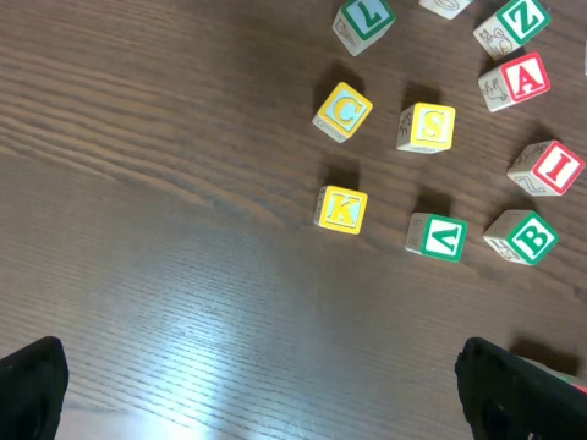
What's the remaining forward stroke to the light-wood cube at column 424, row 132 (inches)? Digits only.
8.3
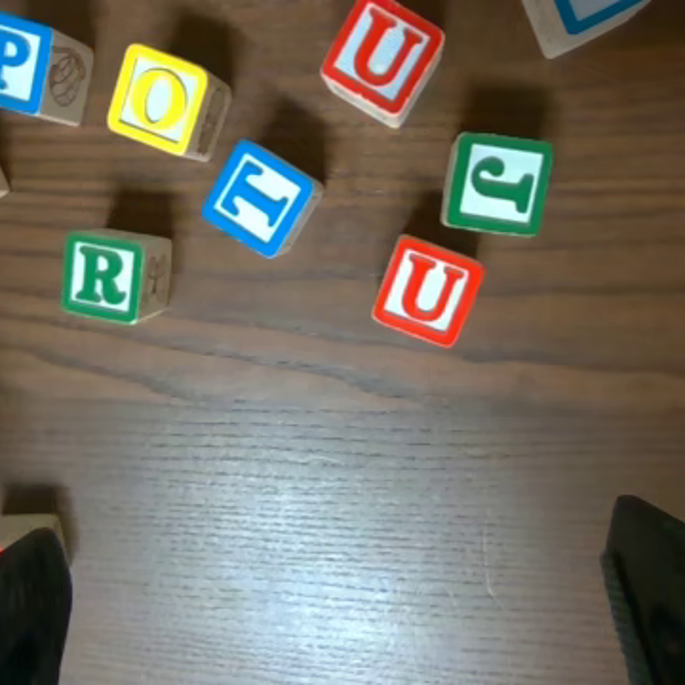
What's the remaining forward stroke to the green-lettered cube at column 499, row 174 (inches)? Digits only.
5.2
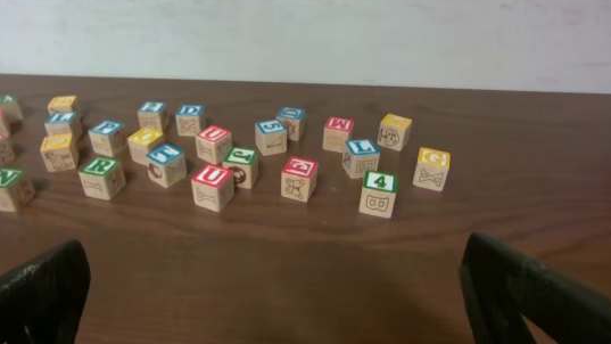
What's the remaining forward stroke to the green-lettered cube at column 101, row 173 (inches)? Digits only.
9.3
